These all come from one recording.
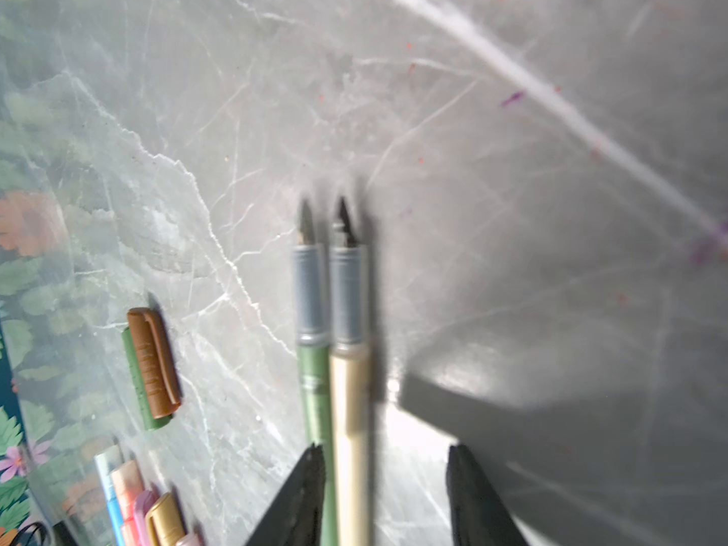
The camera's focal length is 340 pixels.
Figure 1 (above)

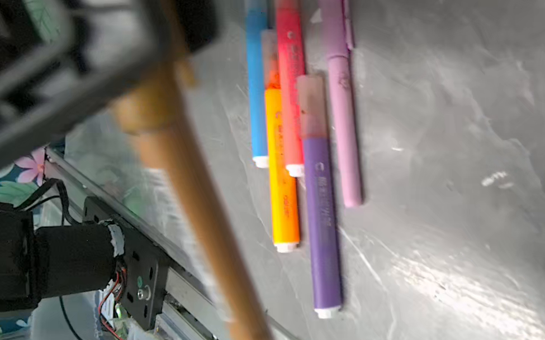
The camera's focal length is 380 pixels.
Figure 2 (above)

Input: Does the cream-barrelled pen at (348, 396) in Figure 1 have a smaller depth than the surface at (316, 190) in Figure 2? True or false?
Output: true
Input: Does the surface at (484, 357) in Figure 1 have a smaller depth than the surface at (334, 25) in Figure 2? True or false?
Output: true
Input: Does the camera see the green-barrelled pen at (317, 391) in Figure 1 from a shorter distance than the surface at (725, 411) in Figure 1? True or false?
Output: false
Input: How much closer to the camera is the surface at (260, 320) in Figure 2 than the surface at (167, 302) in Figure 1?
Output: 9.2 cm
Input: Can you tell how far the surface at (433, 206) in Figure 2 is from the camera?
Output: approx. 17.0 cm
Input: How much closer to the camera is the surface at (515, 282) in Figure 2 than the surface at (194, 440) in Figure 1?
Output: 6.4 cm
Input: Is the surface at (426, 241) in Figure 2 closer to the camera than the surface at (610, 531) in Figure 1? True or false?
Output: false
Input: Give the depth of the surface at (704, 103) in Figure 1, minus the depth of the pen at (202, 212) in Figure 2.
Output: -3.2 cm
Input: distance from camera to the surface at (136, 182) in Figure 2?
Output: approx. 44.9 cm
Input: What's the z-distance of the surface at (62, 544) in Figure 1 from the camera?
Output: approx. 47.0 cm
